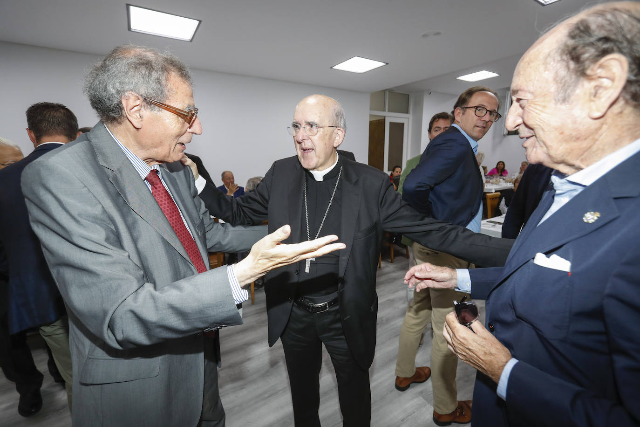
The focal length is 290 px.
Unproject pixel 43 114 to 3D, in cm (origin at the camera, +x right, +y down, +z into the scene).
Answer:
(-200, -72, 212)

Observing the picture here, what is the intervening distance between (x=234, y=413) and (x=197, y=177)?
1777 mm

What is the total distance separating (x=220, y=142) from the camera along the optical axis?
6.41m

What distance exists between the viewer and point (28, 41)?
442 cm

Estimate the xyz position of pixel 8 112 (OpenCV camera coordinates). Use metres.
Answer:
(-4.86, -1.58, 4.55)

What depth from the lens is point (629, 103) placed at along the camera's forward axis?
27.5 inches

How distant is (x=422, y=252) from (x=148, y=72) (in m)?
2.09

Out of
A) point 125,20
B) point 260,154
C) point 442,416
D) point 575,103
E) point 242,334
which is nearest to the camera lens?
point 575,103

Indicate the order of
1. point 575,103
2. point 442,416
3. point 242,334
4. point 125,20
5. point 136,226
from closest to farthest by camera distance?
1. point 575,103
2. point 136,226
3. point 442,416
4. point 242,334
5. point 125,20

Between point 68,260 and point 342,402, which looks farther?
point 342,402

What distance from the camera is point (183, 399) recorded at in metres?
1.14

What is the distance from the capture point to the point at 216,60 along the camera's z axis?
546 centimetres

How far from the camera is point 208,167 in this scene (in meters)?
6.33

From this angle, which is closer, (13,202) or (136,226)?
(136,226)

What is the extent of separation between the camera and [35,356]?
9.65 feet

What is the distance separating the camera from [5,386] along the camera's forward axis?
251cm

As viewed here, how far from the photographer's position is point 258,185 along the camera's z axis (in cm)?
186

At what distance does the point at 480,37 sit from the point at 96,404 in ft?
19.0

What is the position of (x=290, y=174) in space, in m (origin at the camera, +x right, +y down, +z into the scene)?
(-0.17, -0.24, 1.75)

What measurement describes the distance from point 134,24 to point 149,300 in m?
4.54

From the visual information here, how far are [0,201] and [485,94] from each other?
3477mm

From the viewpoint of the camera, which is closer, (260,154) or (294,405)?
(294,405)

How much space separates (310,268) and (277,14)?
341 centimetres
